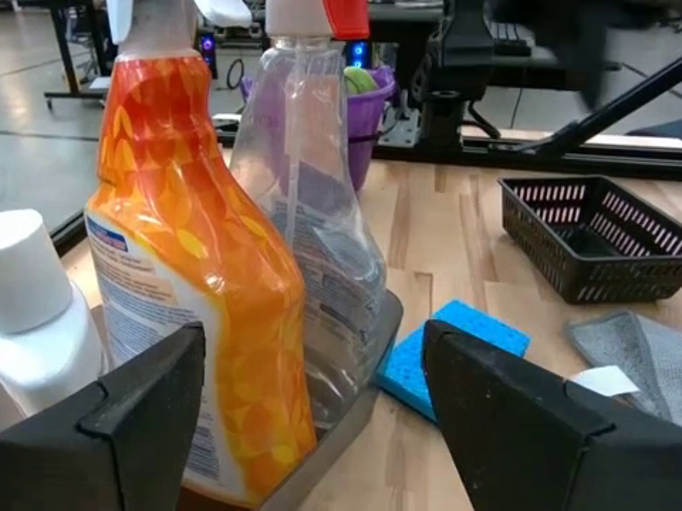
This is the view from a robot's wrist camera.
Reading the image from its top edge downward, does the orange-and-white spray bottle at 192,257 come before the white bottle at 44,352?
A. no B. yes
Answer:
B
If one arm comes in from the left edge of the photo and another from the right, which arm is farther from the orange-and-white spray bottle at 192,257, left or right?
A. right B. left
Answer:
A
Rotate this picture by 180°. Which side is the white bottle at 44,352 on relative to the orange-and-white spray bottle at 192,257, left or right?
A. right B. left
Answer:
A
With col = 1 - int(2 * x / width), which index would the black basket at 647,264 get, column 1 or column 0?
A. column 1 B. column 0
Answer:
B
